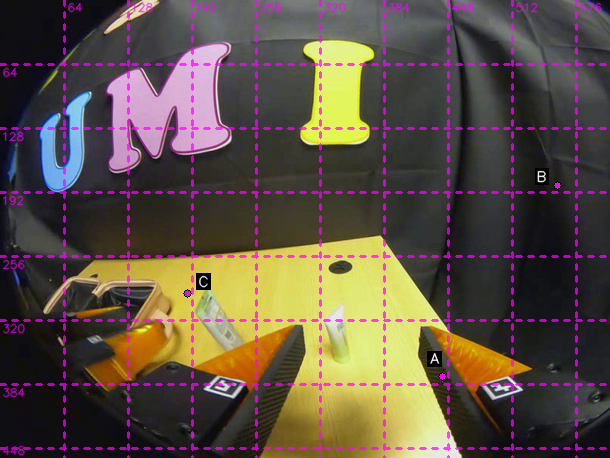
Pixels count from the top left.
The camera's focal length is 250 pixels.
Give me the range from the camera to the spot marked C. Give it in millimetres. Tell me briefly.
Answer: 521 mm from the camera.
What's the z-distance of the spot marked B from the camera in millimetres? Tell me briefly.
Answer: 325 mm from the camera.
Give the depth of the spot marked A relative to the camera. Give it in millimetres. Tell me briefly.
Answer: 78 mm.
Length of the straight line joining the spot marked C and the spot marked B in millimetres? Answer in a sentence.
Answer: I'd say 945 mm.
